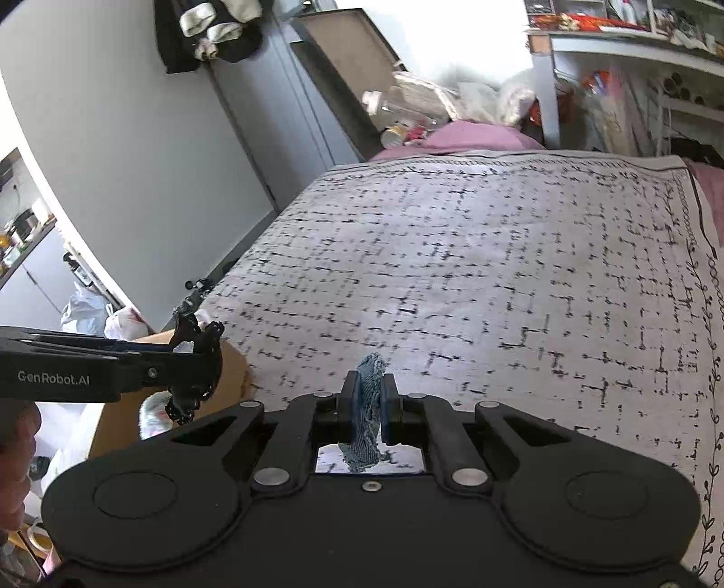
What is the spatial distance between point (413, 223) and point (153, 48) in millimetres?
1500

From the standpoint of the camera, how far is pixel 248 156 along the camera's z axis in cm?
157.5

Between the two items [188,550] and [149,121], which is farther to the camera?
[149,121]

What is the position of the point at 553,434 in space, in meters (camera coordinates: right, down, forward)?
(0.044, 0.033, 0.068)

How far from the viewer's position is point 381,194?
57.8 cm

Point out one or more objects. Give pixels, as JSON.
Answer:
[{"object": "frayed blue denim scrap", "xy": [368, 407]}]

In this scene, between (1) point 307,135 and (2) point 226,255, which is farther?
(2) point 226,255

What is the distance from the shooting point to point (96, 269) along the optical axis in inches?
43.63

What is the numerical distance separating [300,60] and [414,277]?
69.7 centimetres

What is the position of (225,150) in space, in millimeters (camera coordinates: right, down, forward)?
(-725, -739, 1461)

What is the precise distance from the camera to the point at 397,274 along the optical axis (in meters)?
0.43

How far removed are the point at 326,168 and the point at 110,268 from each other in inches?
41.19

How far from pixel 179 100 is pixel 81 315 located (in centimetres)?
107.6

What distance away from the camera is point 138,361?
12.7 cm

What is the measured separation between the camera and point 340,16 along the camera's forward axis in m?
0.78

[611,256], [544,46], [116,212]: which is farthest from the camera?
[116,212]

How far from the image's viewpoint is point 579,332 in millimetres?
267

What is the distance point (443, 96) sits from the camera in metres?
0.69
